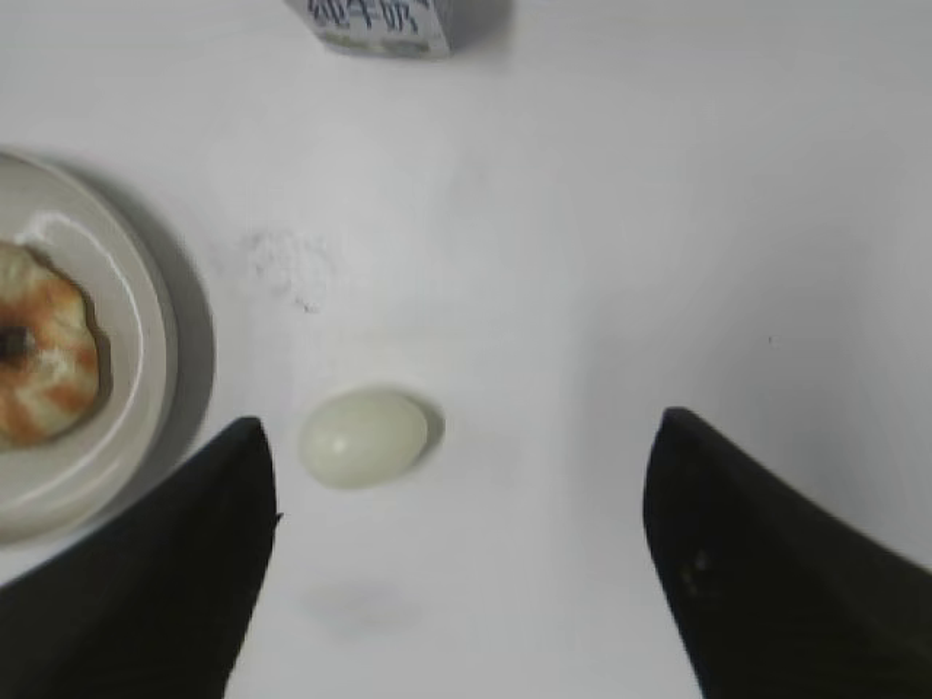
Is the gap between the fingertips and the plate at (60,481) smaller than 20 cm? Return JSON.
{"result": false}

